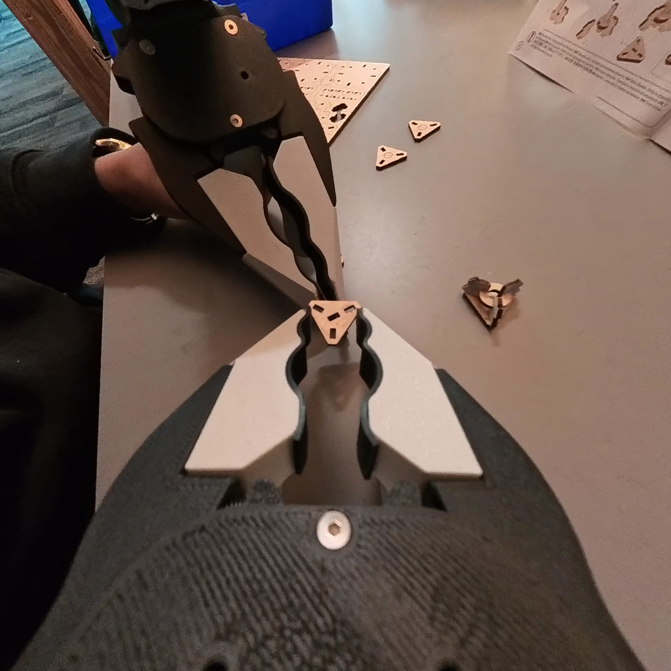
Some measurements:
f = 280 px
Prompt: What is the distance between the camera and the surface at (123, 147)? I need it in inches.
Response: 8.3

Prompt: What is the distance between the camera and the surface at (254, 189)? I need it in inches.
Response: 5.8

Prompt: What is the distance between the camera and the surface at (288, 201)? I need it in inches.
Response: 6.4

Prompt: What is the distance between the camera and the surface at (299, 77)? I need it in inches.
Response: 13.4

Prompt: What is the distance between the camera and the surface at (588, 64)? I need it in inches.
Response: 9.4

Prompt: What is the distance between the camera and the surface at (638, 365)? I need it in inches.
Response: 5.8

